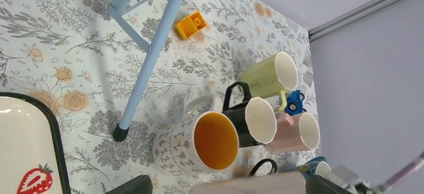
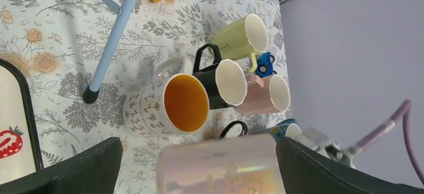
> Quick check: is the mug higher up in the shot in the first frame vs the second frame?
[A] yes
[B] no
[B] no
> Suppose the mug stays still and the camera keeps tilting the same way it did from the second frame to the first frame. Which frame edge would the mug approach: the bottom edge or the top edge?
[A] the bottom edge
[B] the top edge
[A] the bottom edge
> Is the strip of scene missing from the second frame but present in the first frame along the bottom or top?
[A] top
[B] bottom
[A] top
